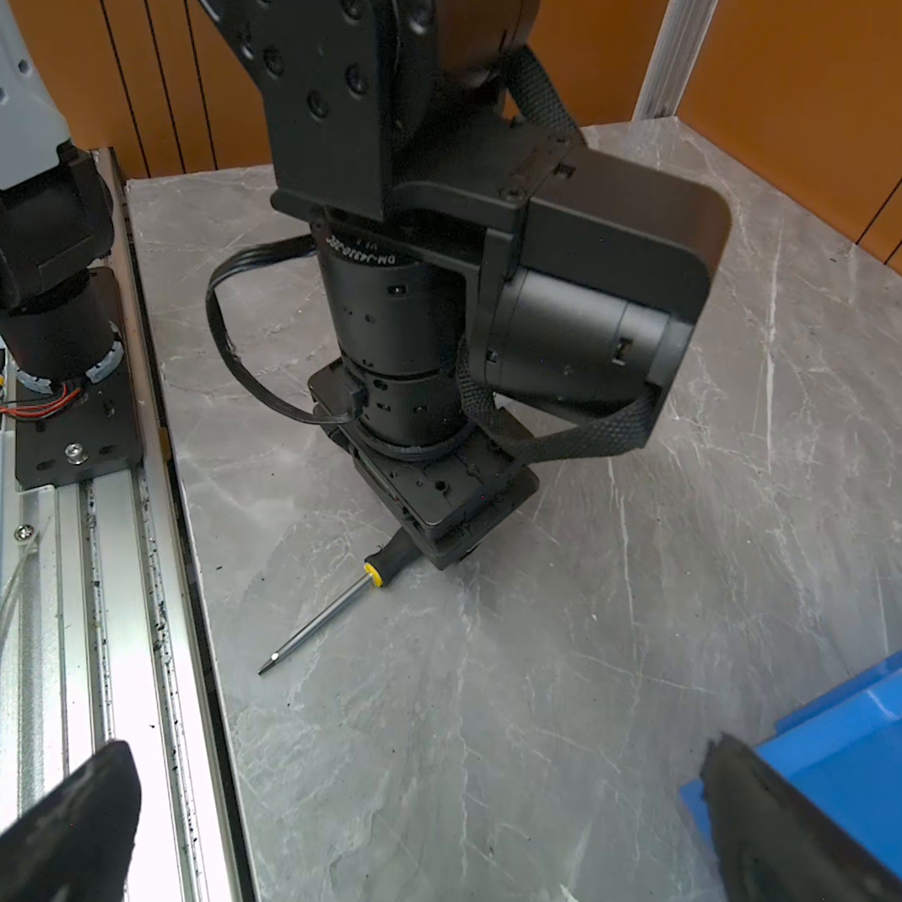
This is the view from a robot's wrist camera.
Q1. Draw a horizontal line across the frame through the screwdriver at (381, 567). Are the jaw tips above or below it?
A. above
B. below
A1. B.

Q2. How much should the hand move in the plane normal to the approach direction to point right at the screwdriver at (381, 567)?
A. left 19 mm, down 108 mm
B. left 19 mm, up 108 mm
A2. A.

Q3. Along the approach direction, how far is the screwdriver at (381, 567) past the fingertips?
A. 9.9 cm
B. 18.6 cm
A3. B.

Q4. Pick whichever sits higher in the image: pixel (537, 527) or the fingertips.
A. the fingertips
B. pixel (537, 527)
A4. B.

